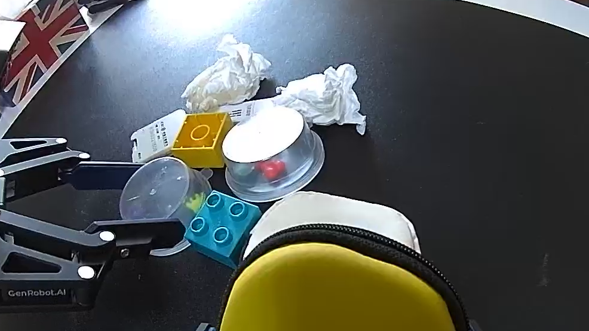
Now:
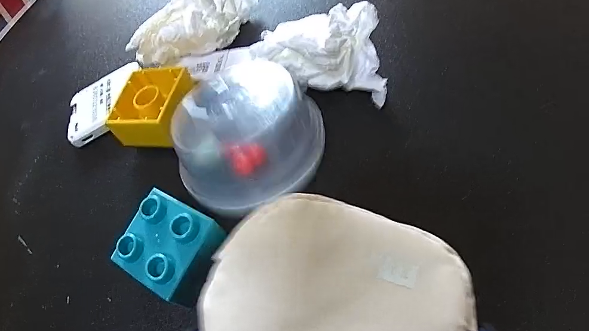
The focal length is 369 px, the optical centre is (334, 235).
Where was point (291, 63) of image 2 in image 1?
[300, 108]
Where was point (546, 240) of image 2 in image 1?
[483, 210]
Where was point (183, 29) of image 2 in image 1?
[223, 84]
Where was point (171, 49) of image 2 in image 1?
[212, 99]
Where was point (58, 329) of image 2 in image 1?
[130, 298]
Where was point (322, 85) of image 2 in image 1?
[322, 122]
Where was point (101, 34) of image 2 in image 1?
[143, 87]
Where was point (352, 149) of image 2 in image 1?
[344, 163]
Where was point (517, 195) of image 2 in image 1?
[459, 183]
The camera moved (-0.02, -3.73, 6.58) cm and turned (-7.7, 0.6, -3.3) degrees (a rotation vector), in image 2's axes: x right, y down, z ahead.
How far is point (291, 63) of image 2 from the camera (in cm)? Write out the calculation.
Same point in image 1: (300, 108)
Lens distortion: too large to triangulate
Depth by eye ≈ 13.5 cm
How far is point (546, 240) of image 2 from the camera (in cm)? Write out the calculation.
Same point in image 1: (483, 210)
Lens distortion: too large to triangulate
Depth by eye ≈ 12.7 cm
